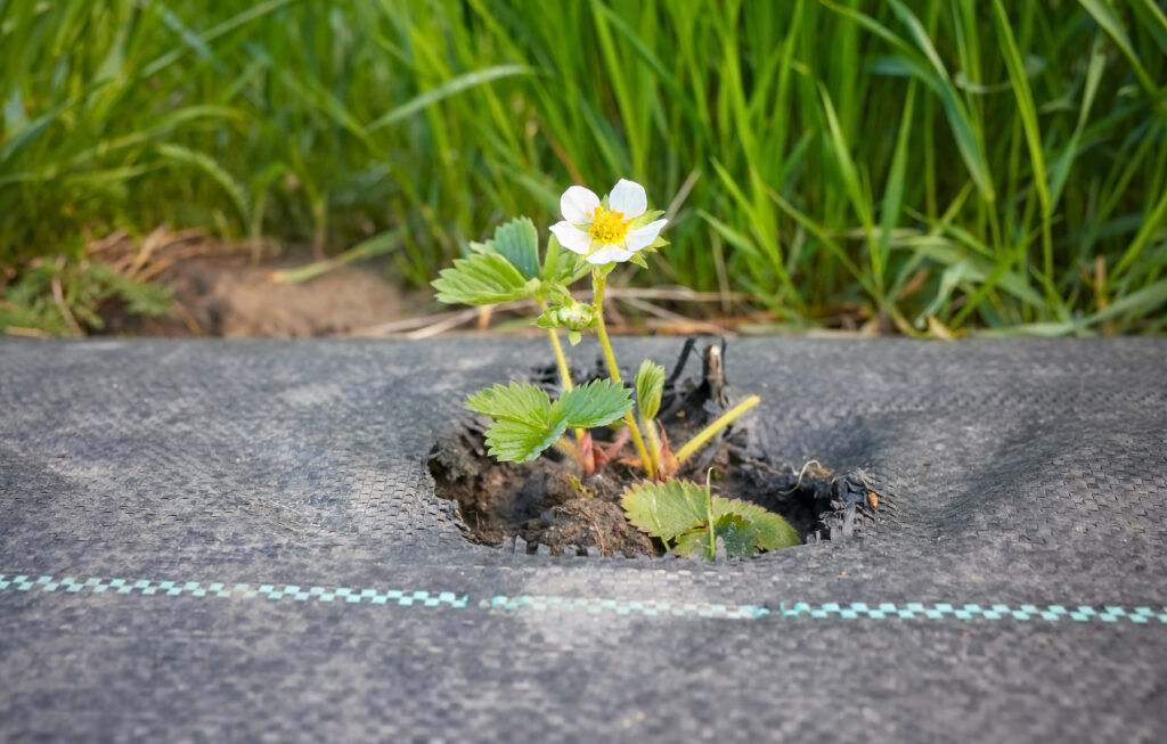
(1) Report the longest visible dimension of the white strawberry flower @ (606,223).
Solution: 27 millimeters
(2) From end to end, how long is the green stem @ (615,375)?
Solution: 51 millimeters
(3) Say the depth of the green stem @ (615,375).
Solution: 382 millimeters
(4) How far does the white strawberry flower @ (606,223) lie from the point of view of this shot?
Solution: 362 millimeters
